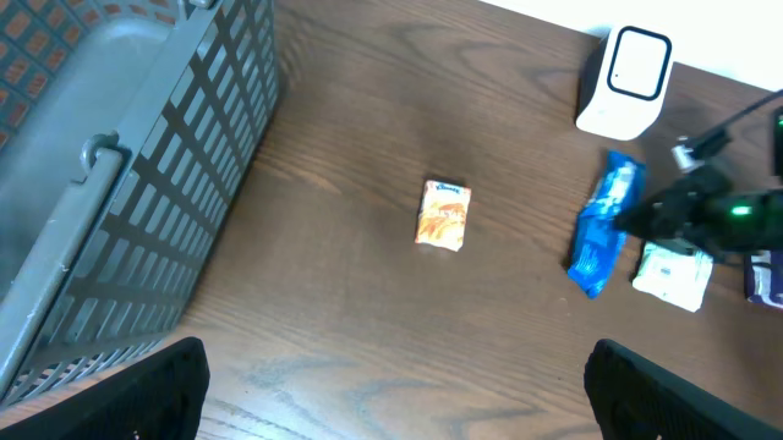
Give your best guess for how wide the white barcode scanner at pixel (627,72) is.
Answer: 4.1 in.
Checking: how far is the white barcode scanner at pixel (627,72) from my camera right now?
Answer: 19.0 in.
